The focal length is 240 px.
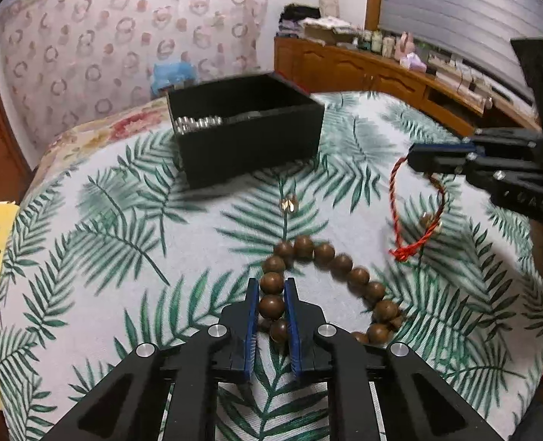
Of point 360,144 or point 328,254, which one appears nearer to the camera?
point 328,254

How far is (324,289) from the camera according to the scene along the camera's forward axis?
5.45 inches

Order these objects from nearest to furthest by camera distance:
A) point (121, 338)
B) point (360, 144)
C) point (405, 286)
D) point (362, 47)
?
1. point (121, 338)
2. point (405, 286)
3. point (360, 144)
4. point (362, 47)

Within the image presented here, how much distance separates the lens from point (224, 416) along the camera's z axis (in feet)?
0.29

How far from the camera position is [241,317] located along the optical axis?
8.6 cm

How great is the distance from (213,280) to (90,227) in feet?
0.43

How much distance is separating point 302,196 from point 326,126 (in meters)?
0.13

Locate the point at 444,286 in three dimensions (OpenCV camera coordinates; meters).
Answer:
(0.129, 0.048, 0.136)

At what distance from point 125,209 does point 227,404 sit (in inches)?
6.78

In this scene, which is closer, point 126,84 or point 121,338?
point 121,338

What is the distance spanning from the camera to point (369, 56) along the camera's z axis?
1143mm

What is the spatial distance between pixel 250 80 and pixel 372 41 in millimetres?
1749

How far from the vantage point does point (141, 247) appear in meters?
0.15

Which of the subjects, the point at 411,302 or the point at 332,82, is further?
the point at 332,82

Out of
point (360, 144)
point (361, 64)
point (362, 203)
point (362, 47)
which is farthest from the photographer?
point (362, 47)

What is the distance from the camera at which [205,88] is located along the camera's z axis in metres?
0.24

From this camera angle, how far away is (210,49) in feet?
5.12

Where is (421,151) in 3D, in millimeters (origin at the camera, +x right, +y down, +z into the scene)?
(101, -48, 132)

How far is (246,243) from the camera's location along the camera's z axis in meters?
0.16

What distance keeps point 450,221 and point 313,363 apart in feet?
0.66

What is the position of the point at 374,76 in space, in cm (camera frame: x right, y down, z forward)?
(63.1, -89.1, 115.2)

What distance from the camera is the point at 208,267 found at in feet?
0.48

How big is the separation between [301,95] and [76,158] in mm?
1023
